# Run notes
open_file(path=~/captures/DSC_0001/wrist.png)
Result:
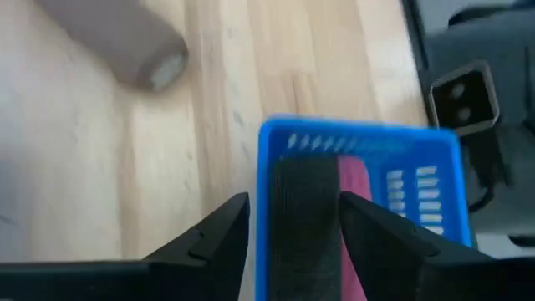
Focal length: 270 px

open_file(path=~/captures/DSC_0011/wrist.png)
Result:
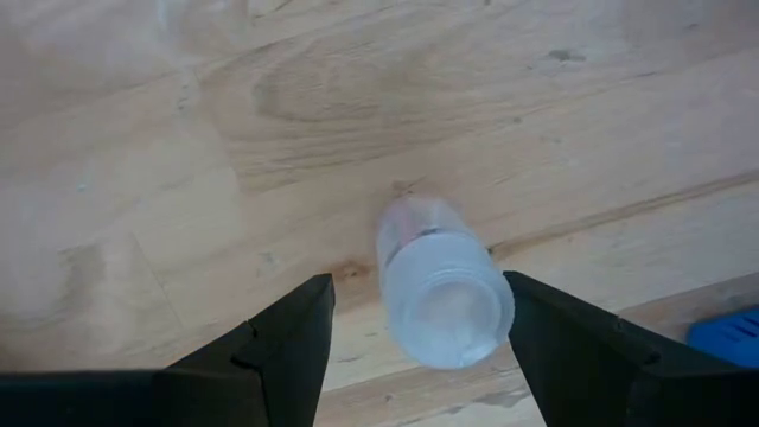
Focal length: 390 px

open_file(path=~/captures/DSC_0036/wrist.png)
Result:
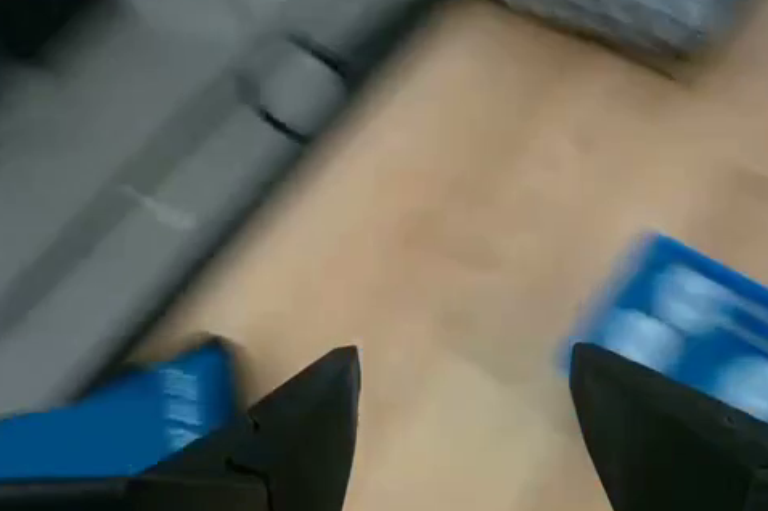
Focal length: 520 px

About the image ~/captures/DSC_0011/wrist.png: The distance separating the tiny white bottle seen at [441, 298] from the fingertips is 0.8 inches.
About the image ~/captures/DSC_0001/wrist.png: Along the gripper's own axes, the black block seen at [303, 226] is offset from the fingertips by 0.2 inches to the right, 0.6 inches down and 0.2 inches forward.
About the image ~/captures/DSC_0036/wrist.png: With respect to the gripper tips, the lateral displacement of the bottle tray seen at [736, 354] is 7.2 inches to the right.
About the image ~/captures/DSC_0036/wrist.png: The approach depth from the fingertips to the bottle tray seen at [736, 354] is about 7.2 inches.
